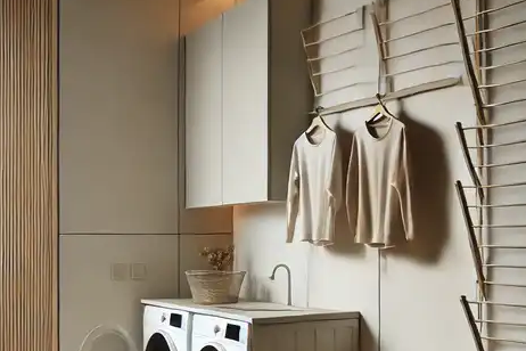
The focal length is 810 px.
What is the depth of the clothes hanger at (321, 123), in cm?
400.8
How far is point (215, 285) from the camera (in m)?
4.34
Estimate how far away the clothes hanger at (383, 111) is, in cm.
366.8
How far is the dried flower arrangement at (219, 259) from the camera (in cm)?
474.6
